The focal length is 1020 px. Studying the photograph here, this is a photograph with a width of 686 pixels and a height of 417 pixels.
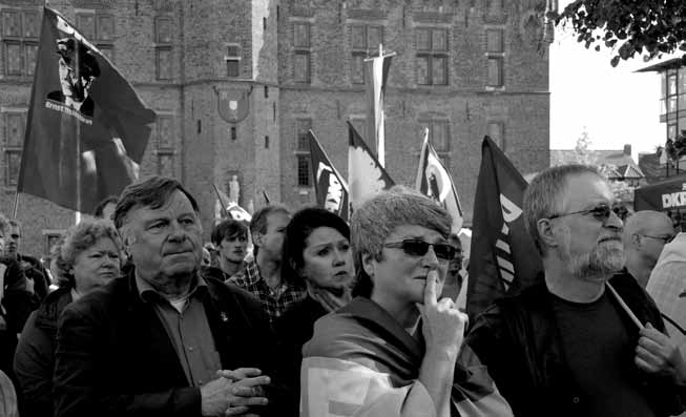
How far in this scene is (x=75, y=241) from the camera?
199 inches

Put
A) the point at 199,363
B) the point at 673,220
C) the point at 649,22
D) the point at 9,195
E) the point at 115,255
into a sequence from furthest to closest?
the point at 9,195 → the point at 649,22 → the point at 673,220 → the point at 115,255 → the point at 199,363

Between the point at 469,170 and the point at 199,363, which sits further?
the point at 469,170

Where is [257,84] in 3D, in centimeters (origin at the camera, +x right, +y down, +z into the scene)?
(-284, -413, 3409)

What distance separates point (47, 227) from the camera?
33.7 meters

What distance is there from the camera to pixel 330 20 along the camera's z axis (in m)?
35.7

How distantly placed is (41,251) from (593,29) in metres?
26.5

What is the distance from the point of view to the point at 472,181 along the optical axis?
3706 centimetres

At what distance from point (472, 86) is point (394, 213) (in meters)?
34.7

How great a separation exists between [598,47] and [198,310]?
7.50 metres

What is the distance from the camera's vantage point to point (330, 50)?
35.6 metres

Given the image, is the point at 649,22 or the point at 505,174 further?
the point at 649,22

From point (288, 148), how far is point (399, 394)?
32821 millimetres

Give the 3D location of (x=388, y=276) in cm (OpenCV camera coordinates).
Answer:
(13, 19, 291)

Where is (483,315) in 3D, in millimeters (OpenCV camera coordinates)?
(464, 353, 3373)

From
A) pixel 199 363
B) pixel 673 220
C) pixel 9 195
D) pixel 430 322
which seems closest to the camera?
pixel 430 322

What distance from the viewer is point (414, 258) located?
2898mm

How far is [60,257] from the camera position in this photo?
5.27 meters

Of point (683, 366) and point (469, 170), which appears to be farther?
point (469, 170)

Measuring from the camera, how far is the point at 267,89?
113ft

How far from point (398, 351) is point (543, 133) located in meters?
35.9

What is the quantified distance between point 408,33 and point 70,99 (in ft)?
94.0

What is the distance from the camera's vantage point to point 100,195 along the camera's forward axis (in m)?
8.38
